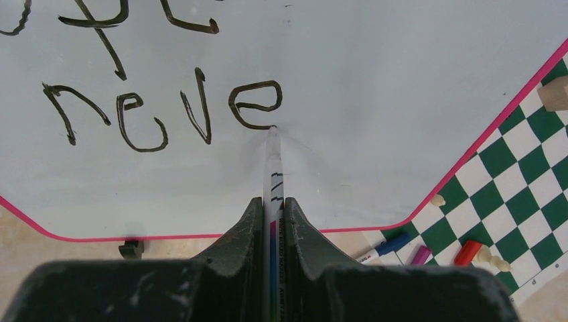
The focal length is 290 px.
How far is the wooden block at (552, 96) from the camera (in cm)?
32.9
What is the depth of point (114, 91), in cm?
14.7
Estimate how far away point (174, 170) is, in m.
0.201
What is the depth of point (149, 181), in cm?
20.9
